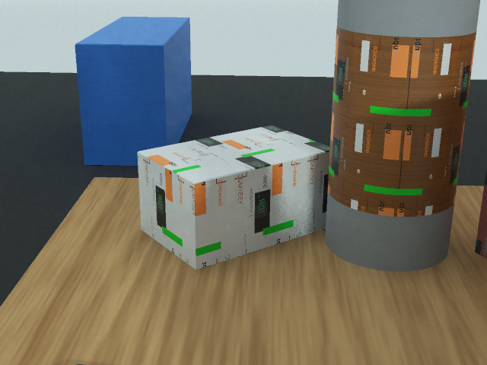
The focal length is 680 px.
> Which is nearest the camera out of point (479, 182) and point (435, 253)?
That's point (435, 253).
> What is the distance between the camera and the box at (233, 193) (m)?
It's 0.45 meters away.
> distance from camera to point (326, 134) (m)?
3.38 meters.
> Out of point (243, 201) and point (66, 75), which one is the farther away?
Point (66, 75) is further away.
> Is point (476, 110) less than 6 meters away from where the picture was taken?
yep
